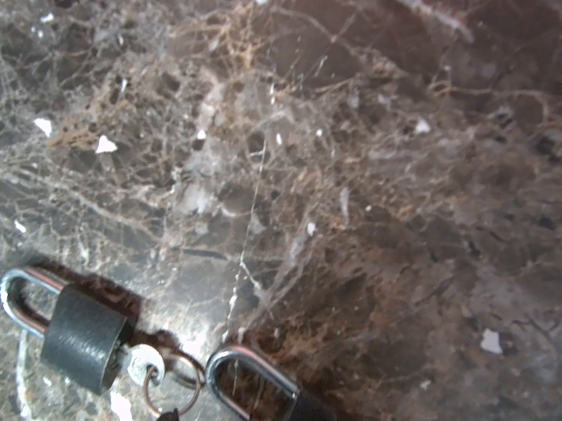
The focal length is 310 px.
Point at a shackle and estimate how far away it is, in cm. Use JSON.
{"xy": [240, 353], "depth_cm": 11.0}
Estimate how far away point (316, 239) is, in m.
0.10
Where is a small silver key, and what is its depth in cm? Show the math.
Position in the image: (146, 356)
Edge pixels: (146, 344), (146, 379)
Apparent size = 379 - 344 = 35 px
Physical size ≈ 1.3 cm
Distance from the camera = focal length × physical size / apparent size = 310 × 1.3 / 35 = 11.5 cm
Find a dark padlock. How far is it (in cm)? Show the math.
Position in the image: (85, 332)
Edge pixels: (40, 356), (84, 290)
Apparent size = √((84 - 40)² + (356 - 290)²) = 79 px
Physical size ≈ 3.0 cm
Distance from the camera = focal length × physical size / apparent size = 310 × 3.0 / 79 = 11.8 cm
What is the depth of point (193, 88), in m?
0.11
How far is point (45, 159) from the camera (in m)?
0.12
